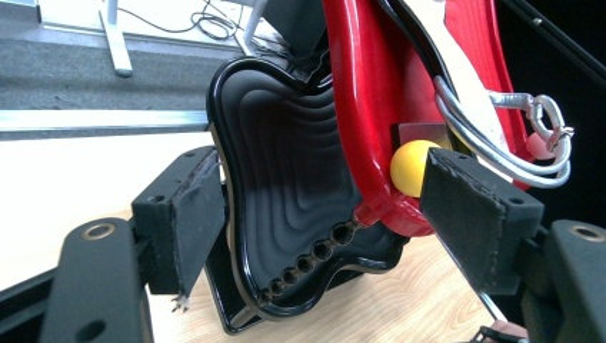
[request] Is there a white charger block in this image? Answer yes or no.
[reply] No.
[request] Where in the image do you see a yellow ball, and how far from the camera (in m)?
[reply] 410,167, 0.165 m
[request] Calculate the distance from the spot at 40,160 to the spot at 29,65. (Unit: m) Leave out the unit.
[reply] 1.130
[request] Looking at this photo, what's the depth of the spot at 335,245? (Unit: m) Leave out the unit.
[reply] 0.228
